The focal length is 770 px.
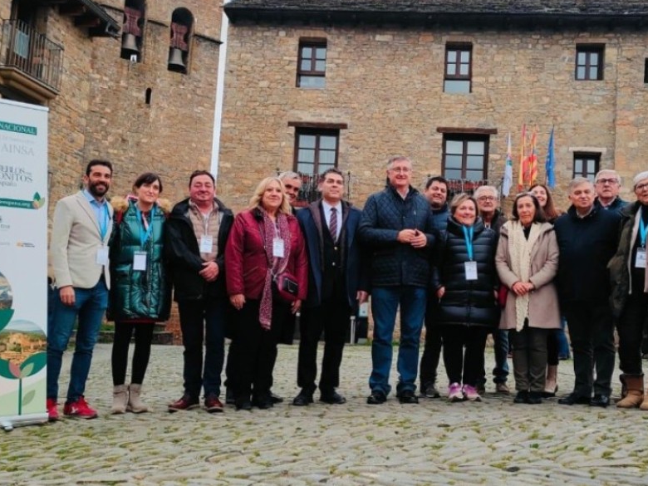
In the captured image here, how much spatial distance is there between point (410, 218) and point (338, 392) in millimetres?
2012

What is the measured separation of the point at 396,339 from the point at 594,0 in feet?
35.4

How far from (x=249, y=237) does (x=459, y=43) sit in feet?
54.4

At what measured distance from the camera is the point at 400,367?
259 inches

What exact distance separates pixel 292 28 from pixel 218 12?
5.70m

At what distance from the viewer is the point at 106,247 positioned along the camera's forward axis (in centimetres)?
576

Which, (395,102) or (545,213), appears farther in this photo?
(395,102)

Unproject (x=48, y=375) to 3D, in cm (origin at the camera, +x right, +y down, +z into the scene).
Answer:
(-200, 96, 562)

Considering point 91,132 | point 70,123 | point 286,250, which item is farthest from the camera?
point 91,132

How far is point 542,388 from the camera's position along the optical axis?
658cm

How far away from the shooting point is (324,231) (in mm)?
6412

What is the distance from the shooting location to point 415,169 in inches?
816

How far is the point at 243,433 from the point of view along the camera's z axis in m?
4.92

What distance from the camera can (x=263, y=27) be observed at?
70.1ft

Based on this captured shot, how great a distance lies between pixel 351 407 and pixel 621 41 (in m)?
17.6

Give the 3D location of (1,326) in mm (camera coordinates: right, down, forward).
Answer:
(-2204, 573, 5277)

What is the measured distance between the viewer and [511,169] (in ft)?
65.1

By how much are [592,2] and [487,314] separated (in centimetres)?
1707

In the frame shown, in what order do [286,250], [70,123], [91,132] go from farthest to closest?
[91,132] > [70,123] > [286,250]

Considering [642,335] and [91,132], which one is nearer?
[642,335]

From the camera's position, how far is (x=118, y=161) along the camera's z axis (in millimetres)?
23237

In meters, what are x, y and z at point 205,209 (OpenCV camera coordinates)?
(-0.95, -0.27, 6.15)

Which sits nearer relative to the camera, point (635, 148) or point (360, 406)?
point (360, 406)
